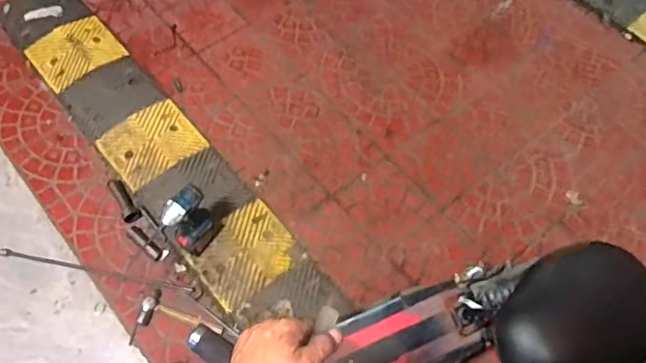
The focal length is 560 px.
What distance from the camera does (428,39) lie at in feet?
7.16

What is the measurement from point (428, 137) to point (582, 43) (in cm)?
76.0

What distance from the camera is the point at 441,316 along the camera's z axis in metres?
1.39

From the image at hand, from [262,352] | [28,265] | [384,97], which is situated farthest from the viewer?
[384,97]

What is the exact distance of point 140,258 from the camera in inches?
61.69

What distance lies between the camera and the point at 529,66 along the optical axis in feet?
7.08

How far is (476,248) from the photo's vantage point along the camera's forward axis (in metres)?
1.75

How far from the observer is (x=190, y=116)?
1.85 m

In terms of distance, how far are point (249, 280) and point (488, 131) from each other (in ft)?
3.19

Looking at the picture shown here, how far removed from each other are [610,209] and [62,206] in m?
1.71

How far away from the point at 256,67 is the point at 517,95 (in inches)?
36.32

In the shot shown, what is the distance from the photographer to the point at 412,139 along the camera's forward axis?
76.34 inches

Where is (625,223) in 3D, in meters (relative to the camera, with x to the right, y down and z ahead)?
(0.920, 0.133, 1.857)

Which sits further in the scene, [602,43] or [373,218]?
[602,43]

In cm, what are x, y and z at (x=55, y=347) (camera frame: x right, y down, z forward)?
(-73.4, 45.5, 144.1)

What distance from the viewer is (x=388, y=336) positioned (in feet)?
4.47

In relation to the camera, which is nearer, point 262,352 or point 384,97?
point 262,352

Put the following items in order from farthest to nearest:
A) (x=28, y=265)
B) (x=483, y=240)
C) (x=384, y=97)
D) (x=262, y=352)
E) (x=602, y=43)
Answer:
(x=602, y=43) → (x=384, y=97) → (x=483, y=240) → (x=28, y=265) → (x=262, y=352)

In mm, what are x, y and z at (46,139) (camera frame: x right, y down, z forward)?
(-899, -138, 1732)

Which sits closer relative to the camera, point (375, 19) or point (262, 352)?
point (262, 352)

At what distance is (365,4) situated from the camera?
220.7cm

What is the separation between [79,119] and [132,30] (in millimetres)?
438

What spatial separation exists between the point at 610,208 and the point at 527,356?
106.4 cm
